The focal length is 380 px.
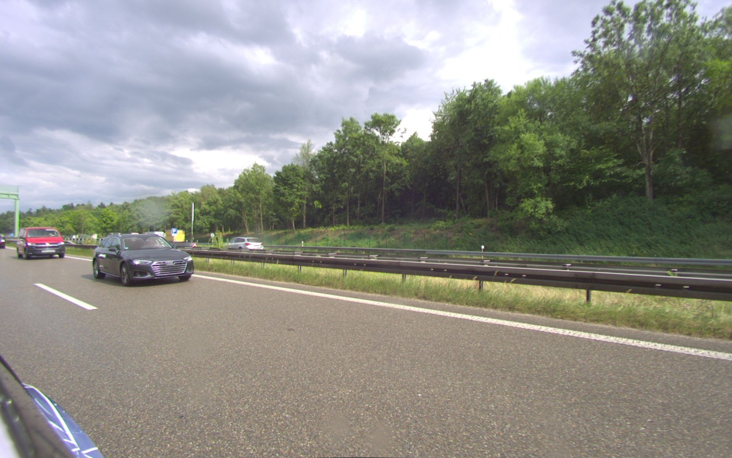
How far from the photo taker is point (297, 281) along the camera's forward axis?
1089cm

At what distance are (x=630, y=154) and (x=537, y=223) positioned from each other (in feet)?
48.1

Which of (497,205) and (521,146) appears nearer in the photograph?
(521,146)

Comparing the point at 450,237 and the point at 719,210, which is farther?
the point at 450,237

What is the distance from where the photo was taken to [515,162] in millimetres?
29549

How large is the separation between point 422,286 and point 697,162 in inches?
1426

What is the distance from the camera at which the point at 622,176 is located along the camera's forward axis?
102 feet

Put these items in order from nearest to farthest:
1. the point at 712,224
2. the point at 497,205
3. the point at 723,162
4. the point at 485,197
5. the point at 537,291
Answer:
the point at 537,291 → the point at 712,224 → the point at 723,162 → the point at 497,205 → the point at 485,197

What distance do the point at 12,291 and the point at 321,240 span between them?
43618mm

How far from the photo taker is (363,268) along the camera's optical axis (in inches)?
381

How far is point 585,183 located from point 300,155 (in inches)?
2308

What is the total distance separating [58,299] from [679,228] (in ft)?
109

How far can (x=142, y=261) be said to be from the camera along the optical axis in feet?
37.4

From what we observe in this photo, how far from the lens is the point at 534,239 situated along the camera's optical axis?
103 feet

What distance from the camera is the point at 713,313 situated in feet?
18.5

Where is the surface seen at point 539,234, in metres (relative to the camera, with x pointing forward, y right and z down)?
(30.89, 14.55, 0.51)

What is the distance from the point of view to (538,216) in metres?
29.2

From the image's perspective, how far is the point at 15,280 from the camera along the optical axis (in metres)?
12.7

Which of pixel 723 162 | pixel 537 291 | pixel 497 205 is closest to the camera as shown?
pixel 537 291

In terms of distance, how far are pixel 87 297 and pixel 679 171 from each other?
3794 cm

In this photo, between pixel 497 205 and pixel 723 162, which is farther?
pixel 497 205

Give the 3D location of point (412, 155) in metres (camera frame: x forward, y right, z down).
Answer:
(59.24, 8.09, -10.87)

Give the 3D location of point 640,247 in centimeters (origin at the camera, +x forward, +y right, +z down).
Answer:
(2575, 1896, 132)
